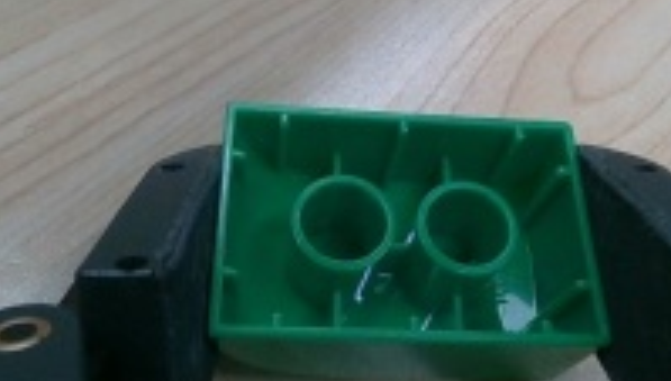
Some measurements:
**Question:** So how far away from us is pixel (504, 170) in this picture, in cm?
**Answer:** 10 centimetres

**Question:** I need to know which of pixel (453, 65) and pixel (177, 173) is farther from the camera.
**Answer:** Pixel (453, 65)

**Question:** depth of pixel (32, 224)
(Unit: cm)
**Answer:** 11 centimetres

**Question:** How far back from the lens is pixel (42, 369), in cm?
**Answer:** 6 centimetres

